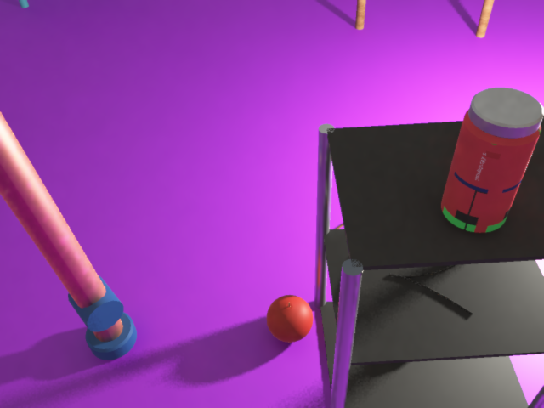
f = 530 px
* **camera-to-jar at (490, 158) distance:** 48.6 centimeters
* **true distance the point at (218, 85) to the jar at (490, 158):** 114.6 centimeters
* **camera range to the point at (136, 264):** 107.8 centimeters
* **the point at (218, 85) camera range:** 153.2 centimeters
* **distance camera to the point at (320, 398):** 86.5 centimeters
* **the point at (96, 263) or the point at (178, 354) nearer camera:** the point at (178, 354)
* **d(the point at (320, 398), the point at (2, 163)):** 59.3 centimeters
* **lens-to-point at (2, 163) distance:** 60.9 centimeters
